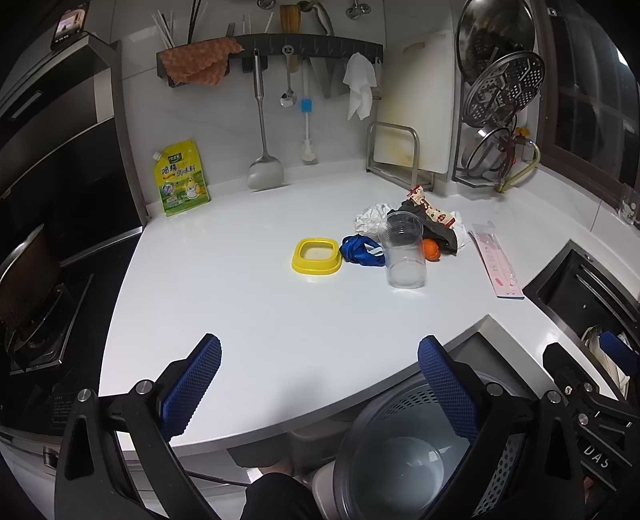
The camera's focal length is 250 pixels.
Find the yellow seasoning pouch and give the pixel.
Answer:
(182, 178)
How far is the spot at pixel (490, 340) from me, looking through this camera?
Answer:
Approx. 10.3 inches.
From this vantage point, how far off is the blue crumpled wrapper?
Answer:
Approx. 13.3 inches.
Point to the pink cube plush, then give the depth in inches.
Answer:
I can't spot any pink cube plush.
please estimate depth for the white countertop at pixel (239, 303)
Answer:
Approx. 11.5 inches.
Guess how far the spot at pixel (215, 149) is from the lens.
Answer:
Approx. 21.0 inches.
